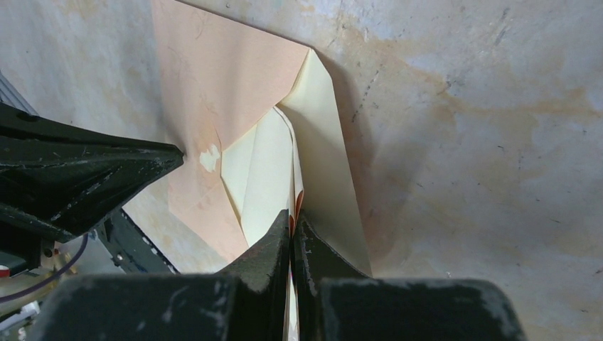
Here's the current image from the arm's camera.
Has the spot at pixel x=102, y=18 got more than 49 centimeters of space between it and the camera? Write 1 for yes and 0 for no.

0

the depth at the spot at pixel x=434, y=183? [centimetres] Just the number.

10.7

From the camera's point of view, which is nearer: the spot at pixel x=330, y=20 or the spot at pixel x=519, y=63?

spot at pixel x=519, y=63

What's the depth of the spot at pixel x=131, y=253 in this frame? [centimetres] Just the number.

36.4

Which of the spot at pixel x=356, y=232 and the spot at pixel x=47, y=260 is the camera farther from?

spot at pixel x=47, y=260

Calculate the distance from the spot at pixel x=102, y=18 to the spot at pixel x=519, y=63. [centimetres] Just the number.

25.4

